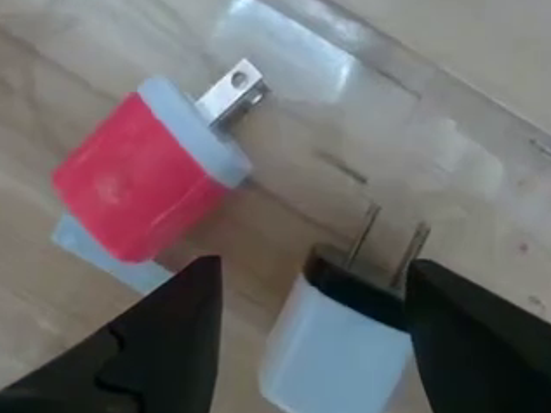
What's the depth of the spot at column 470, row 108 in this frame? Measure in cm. About 14.7 centimeters.
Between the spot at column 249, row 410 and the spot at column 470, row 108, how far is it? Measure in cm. About 10.1 centimeters.
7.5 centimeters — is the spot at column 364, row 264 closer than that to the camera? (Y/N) N.
